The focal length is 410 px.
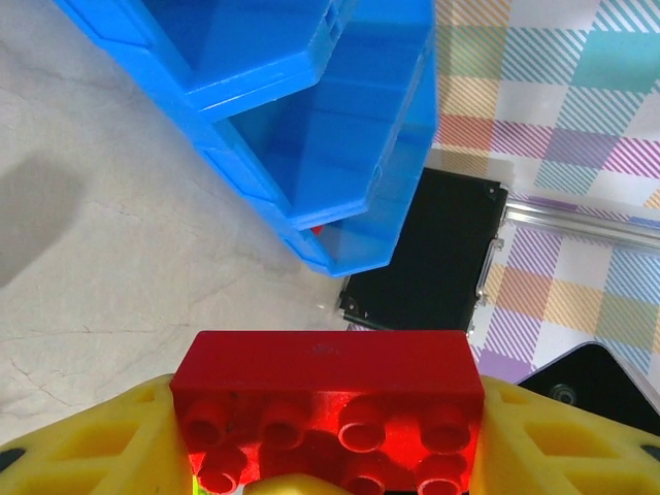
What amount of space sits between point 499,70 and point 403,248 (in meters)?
0.296

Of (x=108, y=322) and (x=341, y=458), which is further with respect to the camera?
(x=108, y=322)

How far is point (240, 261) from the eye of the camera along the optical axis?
1.311 ft

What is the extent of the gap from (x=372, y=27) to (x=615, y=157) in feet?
1.487

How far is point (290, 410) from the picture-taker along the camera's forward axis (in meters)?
0.077

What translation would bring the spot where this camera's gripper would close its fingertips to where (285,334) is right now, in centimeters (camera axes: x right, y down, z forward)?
(-1.0, -1.5, 0.0)

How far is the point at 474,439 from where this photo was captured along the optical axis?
78 millimetres

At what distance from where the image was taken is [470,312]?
62.9 cm

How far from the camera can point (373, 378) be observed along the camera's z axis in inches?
3.10

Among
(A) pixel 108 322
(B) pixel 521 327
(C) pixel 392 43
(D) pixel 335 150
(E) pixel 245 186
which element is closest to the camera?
(A) pixel 108 322

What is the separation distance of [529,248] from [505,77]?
39.5 cm

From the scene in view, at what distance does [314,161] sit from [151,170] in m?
0.133

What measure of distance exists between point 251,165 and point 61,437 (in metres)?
0.231

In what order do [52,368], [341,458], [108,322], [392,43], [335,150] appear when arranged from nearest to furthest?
1. [341,458]
2. [52,368]
3. [108,322]
4. [335,150]
5. [392,43]

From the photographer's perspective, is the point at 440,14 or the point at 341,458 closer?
the point at 341,458

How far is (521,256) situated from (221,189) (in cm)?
68.2

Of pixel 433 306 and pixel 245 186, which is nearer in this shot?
pixel 245 186

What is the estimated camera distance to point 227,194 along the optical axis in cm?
35.3

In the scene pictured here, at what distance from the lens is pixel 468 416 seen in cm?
7.8

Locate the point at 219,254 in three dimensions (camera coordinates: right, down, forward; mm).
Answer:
(-94, 5, 365)

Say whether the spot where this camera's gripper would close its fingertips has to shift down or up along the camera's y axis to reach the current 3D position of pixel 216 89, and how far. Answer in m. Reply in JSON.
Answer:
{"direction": "up", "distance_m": 0.118}

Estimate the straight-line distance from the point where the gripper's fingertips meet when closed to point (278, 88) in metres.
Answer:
0.172

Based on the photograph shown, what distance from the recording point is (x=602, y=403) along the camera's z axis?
0.404 ft

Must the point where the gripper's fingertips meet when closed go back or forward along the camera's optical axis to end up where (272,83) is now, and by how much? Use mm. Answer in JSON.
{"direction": "forward", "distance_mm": 118}

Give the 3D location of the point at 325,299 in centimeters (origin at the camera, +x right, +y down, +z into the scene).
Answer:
(0.2, 8.1, 64.8)

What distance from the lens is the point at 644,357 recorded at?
2.292ft

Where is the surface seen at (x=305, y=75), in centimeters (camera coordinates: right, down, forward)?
(-0.9, -8.9, 20.8)
